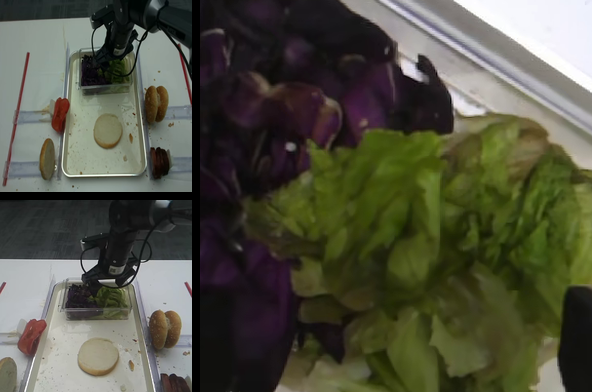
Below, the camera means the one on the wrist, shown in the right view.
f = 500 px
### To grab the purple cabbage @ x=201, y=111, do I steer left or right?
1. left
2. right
1. left

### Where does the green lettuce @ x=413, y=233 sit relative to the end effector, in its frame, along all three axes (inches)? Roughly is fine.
Right: 0 inches, up: 0 inches and forward: 1 inch.

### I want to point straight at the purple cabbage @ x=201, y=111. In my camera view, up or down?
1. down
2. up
2. up

